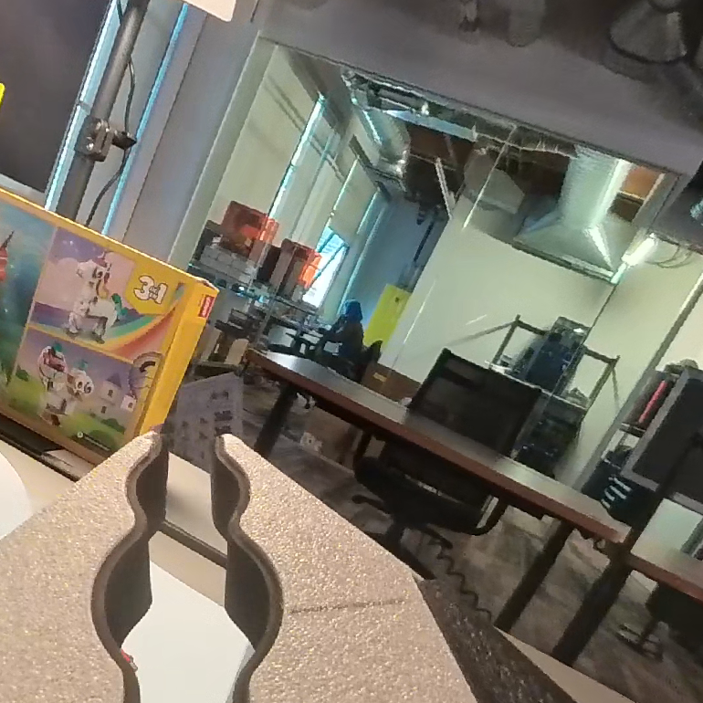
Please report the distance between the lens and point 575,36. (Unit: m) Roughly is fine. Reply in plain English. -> In this image, the depth of point 575,36 is roughly 5.15 metres.
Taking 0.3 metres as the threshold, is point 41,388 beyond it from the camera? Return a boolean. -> true
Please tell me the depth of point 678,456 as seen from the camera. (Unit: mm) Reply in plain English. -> Looking through the camera, point 678,456 is about 2004 millimetres away.
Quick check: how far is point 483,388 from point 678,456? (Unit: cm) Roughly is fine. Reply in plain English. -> The vector from point 483,388 to point 678,456 has a length of 133 centimetres.
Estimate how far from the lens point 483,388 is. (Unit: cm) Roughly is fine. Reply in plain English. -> The depth of point 483,388 is 330 centimetres.
